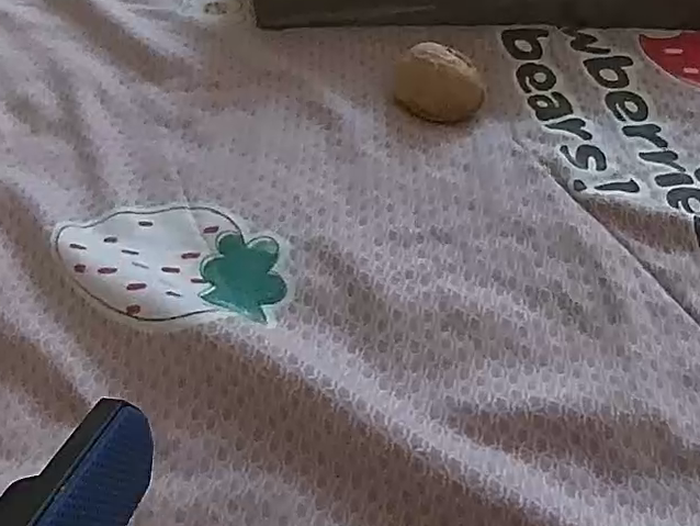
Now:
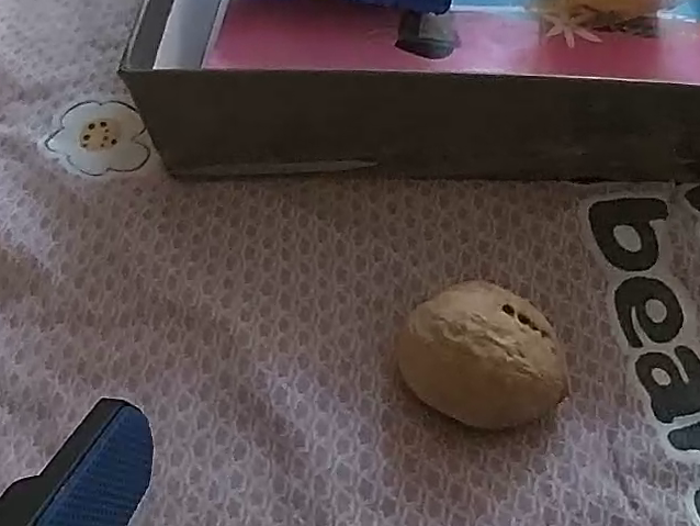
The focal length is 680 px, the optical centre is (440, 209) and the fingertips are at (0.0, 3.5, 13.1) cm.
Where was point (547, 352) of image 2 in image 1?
[471, 70]
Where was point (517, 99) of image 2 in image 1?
out of view
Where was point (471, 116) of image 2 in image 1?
out of view
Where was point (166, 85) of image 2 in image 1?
out of view
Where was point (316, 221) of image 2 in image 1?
[347, 40]
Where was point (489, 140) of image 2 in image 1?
out of view
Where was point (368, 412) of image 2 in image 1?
[377, 111]
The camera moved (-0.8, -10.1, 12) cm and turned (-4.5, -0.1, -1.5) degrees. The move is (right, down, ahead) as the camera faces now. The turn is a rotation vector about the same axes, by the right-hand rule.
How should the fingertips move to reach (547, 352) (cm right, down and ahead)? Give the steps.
Match in image 1: (471, 70)
Lens distortion: small
With the camera's turn undone = (471, 70) rotated by (4.5, 0.1, 1.5) degrees = (477, 14)
Parallax in y = 14 − 352 = -338 px
Pixels from centre = 14 − 209 = -195 px
Depth = (focal length × move down − pixels from centre × move ahead) ÷ parallax = (680 × (-10.1) − (-195) × 12) ÷ (-338) = (-6868 − (-2340)) ÷ (-338) = -4528 ÷ (-338) = 13.4 cm
Right of the camera = (x − centre x) × depth ÷ focal length = (547 − 440) × 13.4 ÷ 680 = 2.1 cm
Down from the camera = (y − centre y) × depth ÷ focal length = (352 − 209) × 13.4 ÷ 680 = 2.8 cm
Offset = (right, down, depth) − fingertips = (2.1, 2.8, 13.4) − (0.0, 3.5, 13.1) = (2.1, -0.7, 0.3) cm
Is that point where the fingertips would close? maybe
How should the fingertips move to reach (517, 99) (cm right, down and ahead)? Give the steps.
Match in image 1: out of view, so can't triangulate
Estimated depth ≈ 15.1 cm
Right of the camera = (x − centre x) × depth ÷ focal length = (517 − 440) × 15.1 ÷ 680 = 1.7 cm
Down from the camera = (y − centre y) × depth ÷ focal length = (99 − 209) × 15.1 ÷ 680 = -2.4 cm
Offset = (right, down, depth) − fingertips = (1.7, -2.4, 15.1) − (0.0, 3.5, 13.1) = (1.7, -5.9, 2.0) cm
Is that point where the fingertips would close? no
